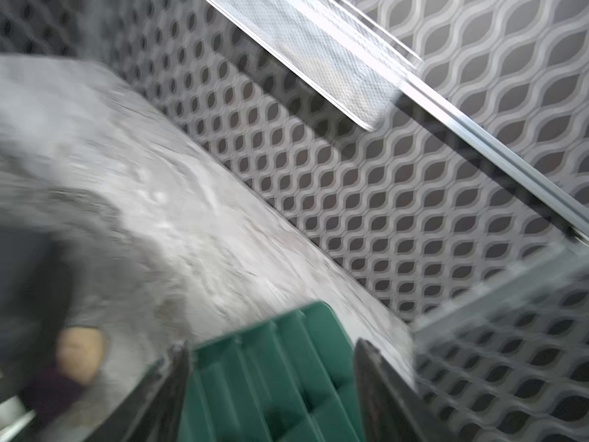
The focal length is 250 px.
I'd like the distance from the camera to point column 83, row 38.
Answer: Roughly 25.5 inches.
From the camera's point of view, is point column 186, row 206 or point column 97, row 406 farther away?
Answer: Point column 186, row 206.
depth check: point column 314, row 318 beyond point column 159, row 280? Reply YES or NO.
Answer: YES.
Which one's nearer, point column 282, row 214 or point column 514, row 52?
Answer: Point column 514, row 52.
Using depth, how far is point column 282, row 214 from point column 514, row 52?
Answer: Roughly 21.1 inches.
